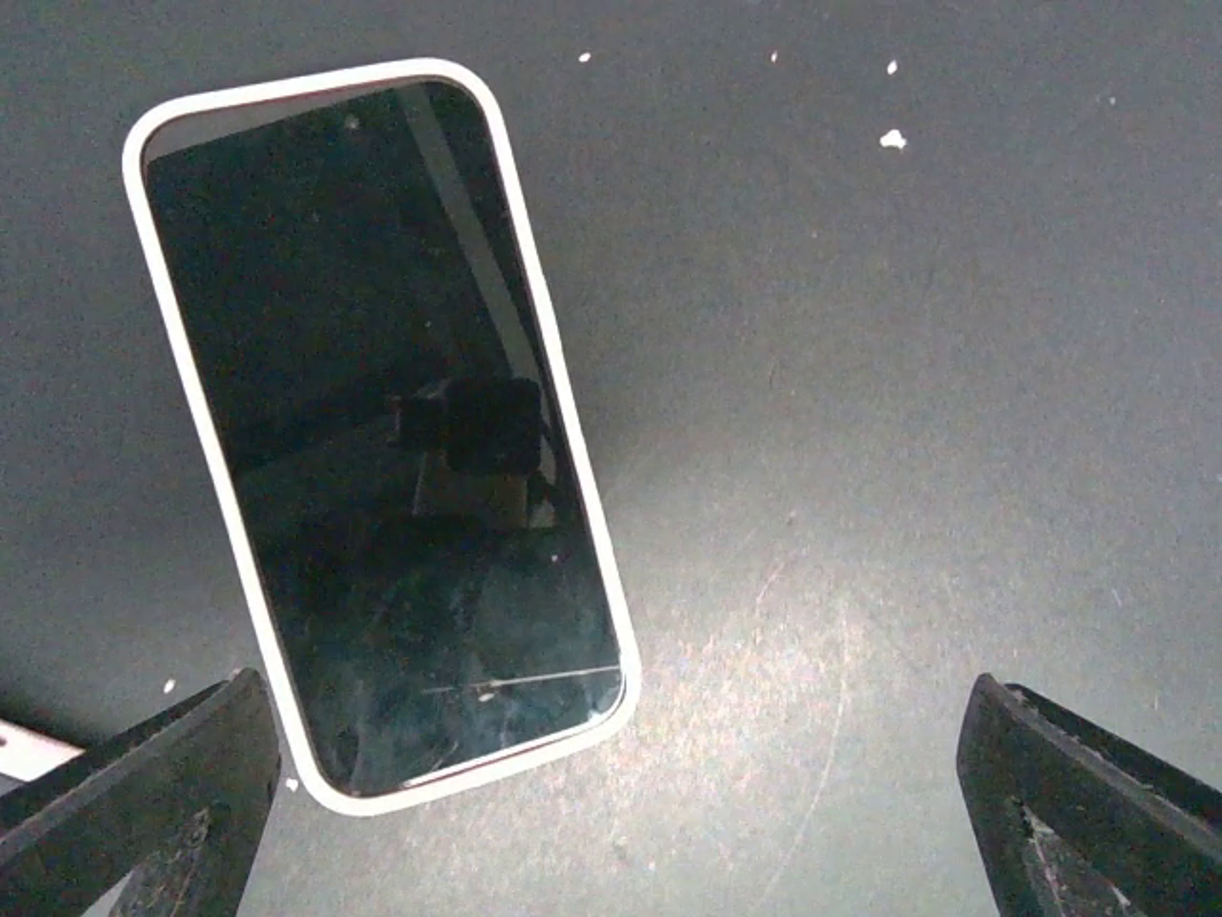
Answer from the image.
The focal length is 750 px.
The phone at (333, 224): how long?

Approx. 0.153 m

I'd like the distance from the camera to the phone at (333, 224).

Approx. 0.153 m

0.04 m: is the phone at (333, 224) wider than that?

Yes

